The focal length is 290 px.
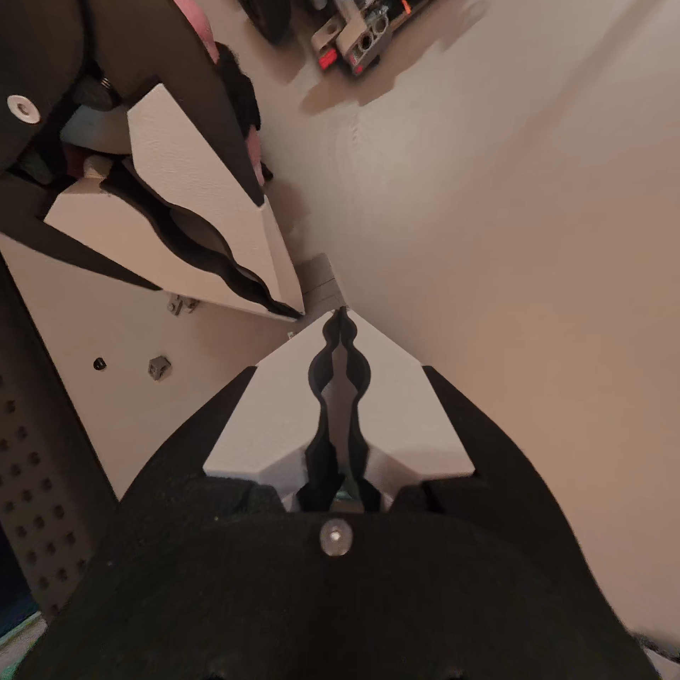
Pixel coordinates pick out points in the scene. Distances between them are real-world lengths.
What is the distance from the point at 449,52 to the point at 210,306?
0.615ft

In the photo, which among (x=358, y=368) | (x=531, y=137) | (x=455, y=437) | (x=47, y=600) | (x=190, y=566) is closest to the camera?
(x=190, y=566)

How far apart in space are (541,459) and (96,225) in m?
0.215

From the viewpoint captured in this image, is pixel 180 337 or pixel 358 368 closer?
pixel 358 368

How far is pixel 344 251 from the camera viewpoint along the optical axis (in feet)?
0.527

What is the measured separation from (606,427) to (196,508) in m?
0.172

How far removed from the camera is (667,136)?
12.1cm

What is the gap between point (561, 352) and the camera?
13.7 cm

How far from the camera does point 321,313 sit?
0.167 metres

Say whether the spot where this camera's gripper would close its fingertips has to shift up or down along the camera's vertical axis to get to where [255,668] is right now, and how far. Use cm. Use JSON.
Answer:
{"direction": "down", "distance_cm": 5.7}

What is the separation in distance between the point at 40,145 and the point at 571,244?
0.202 metres

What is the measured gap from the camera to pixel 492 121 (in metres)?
0.137

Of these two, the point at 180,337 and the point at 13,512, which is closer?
the point at 180,337

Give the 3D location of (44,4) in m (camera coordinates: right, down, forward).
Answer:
(-0.067, -0.076, 0.064)

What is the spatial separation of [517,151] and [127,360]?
269 millimetres

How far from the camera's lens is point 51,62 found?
70 millimetres

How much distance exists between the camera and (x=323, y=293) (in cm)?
16.5

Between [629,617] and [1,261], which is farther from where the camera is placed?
[1,261]

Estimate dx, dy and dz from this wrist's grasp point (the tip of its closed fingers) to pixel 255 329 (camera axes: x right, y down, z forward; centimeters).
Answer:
(-5.3, 0.8, 2.6)

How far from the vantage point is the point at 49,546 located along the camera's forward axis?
213 millimetres

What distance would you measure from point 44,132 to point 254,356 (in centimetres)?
12.5

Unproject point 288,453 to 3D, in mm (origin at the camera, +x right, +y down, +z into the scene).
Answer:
(-12, 27, 67)

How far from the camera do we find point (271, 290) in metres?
0.132

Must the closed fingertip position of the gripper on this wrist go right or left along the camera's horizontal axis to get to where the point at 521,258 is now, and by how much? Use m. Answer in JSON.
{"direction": "right", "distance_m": 0.088}

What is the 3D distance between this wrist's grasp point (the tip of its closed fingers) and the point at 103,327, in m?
0.184

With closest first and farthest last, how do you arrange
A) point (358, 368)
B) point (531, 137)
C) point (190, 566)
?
point (190, 566), point (358, 368), point (531, 137)

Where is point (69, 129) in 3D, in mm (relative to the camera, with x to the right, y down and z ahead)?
(-91, -71, 96)
